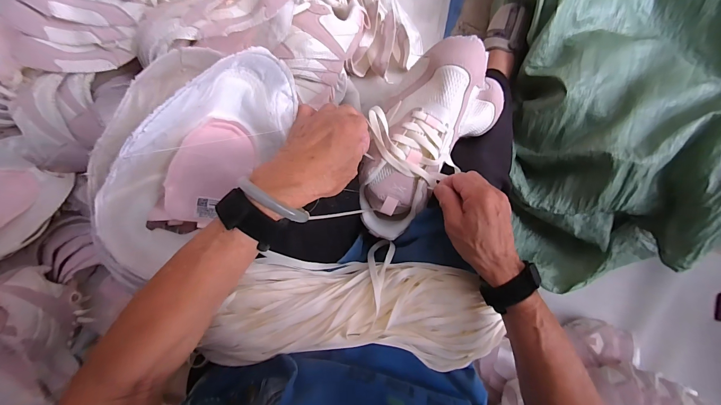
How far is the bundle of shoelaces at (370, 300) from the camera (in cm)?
38.4
